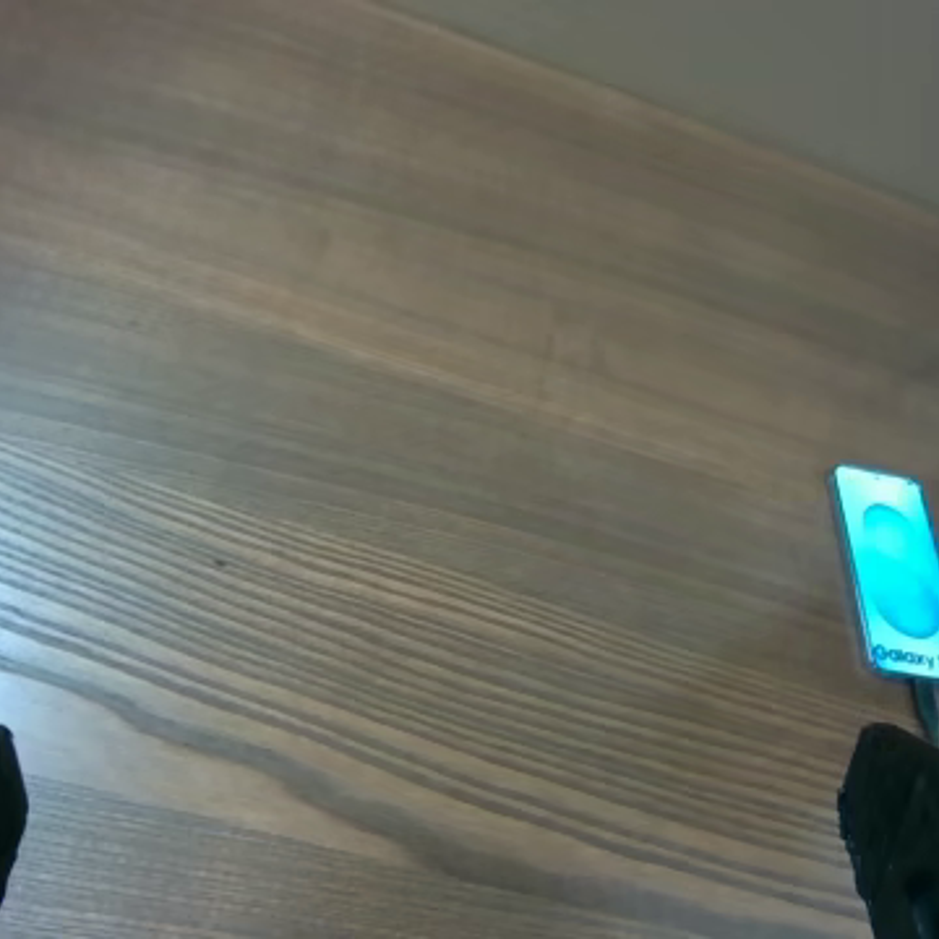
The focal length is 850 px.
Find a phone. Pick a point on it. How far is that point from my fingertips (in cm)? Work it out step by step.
Where the fingertips would meet: pixel (432, 770), depth ≈ 9.5 cm
Phone: pixel (893, 562), depth ≈ 54.4 cm
Ahead = object depth − fingertip depth = 54.4 − 9.5 = 44.9 cm
Right of the fingertips ≈ 29.3 cm
Down from the fingertips ≈ 2.5 cm
Total distance = √(ahead² + right² + down²) = √(44.9² + 29.3² + 2.5²) = 53.7 cm
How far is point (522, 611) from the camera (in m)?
0.46
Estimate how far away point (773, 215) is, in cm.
70.9
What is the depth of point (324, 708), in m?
0.41
